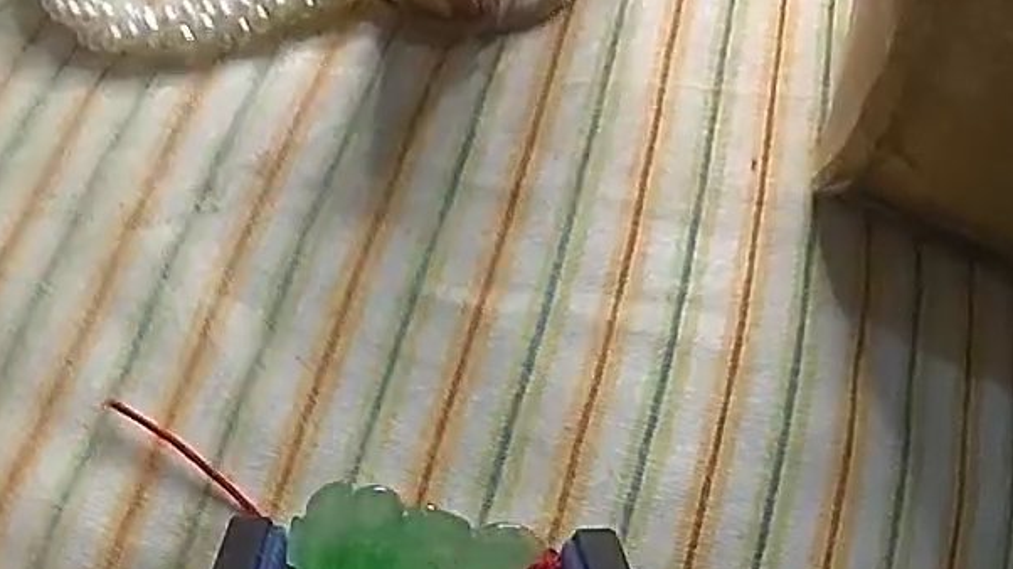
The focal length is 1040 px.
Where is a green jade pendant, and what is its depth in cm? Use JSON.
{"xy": [367, 556], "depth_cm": 11.9}
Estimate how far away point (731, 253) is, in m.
0.15
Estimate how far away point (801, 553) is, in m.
0.13
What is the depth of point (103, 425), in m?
0.14
